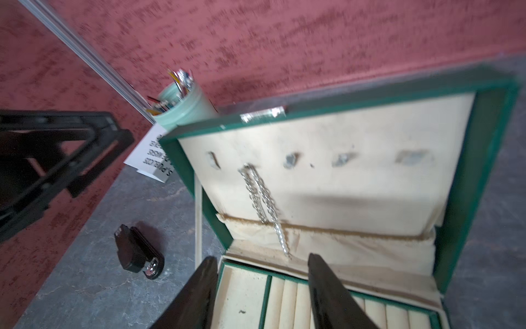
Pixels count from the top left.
What forward advance puts the fingertips level with the mint-green pencil cup at [194, 108] (centimeters)? Leave out the unit. 29.0
Sideways and up-down adjustment to point the claw at the mint-green pencil cup at [194, 108] (centimeters)? 12.6 to the left, 1.4 up
how far sideways is the box at [373, 163] from the tool tip
Answer in centimeters. 7.9 to the right
